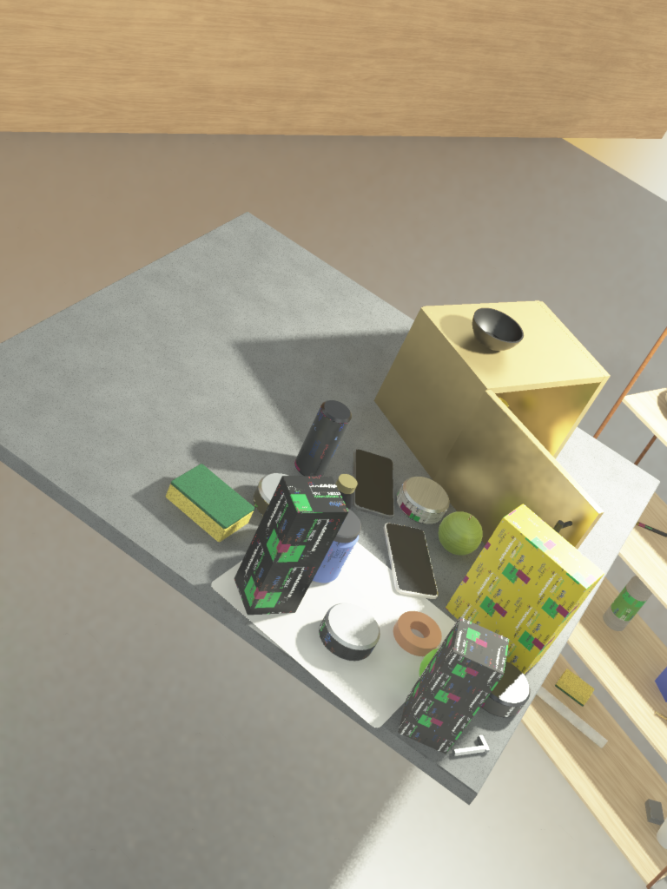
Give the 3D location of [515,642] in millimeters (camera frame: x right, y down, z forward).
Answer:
(273, 298, 1847)

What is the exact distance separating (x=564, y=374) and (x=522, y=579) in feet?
1.557

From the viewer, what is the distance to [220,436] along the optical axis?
2.020 m

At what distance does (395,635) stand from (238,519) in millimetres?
291

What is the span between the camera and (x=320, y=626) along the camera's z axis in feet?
5.807

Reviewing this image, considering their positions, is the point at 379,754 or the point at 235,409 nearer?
the point at 235,409

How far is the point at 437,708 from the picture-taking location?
164.9cm

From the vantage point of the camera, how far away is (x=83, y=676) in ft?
8.851

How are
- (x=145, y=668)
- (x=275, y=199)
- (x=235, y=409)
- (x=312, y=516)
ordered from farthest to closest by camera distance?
(x=275, y=199)
(x=145, y=668)
(x=235, y=409)
(x=312, y=516)

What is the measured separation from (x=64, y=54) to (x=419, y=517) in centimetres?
276.2

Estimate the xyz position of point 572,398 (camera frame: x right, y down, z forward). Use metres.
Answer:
(0.436, -0.083, 2.241)

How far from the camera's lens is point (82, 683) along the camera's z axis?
2.683 metres

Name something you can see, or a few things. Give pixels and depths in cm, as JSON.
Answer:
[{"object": "phone", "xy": [410, 561], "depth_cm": 195.0}, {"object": "box", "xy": [454, 685], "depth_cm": 161.7}]

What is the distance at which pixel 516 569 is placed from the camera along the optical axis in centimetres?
180.2

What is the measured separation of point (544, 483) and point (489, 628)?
0.816 ft

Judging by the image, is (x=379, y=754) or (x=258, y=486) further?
(x=379, y=754)

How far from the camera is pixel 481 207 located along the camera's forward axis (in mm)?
5149

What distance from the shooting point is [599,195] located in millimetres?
5698
